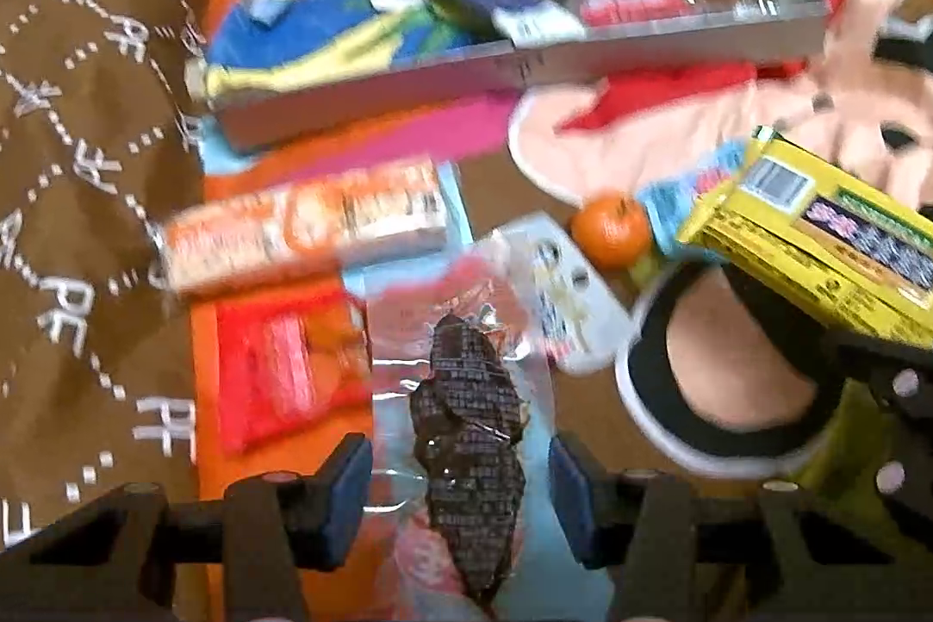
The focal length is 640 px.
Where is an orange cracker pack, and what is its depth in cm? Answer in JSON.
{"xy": [361, 215], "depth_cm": 26.1}
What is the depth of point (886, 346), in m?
0.139
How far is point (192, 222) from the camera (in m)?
0.262
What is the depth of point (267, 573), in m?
0.071
